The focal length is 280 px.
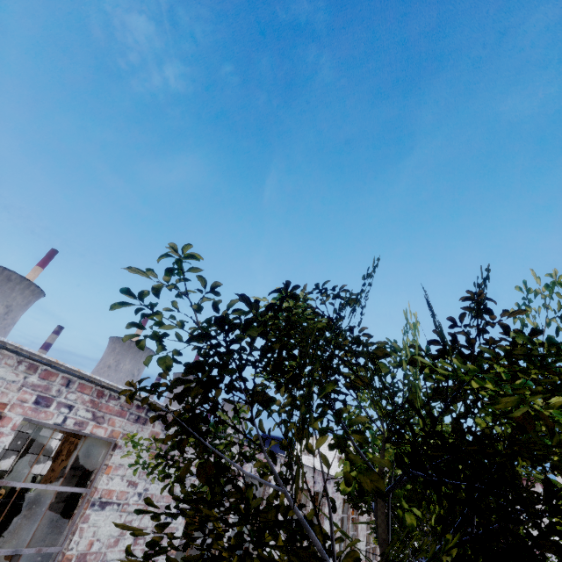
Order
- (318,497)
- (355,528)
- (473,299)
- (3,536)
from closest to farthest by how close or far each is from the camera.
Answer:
(473,299), (3,536), (355,528), (318,497)

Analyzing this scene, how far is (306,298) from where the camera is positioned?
5.20 meters

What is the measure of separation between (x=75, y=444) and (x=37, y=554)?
2.21 meters

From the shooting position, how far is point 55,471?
7031 mm

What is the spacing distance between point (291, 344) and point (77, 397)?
379 centimetres

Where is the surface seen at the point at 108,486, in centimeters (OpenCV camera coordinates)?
(-314, 373, 511)

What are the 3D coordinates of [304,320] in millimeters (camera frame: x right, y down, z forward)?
(322, 540, 3885)

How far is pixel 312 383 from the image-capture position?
3186mm

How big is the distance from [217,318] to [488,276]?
3.11 metres

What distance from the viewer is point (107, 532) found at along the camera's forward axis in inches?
198

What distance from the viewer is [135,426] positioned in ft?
18.6

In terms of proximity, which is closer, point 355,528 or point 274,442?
point 274,442

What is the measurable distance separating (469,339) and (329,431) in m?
2.22

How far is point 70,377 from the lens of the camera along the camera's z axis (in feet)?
15.6

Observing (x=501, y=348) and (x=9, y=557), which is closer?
(x=501, y=348)

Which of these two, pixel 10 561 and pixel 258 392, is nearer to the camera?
pixel 258 392

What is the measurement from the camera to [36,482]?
2128 centimetres

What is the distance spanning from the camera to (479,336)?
133 inches

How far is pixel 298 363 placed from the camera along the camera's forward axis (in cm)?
514

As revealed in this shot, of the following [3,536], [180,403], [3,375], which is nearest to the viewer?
[180,403]

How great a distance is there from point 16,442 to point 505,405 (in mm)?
29985

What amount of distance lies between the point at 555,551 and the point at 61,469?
9368 millimetres

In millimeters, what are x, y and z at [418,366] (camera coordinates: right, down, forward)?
(1622, 1010, 3316)
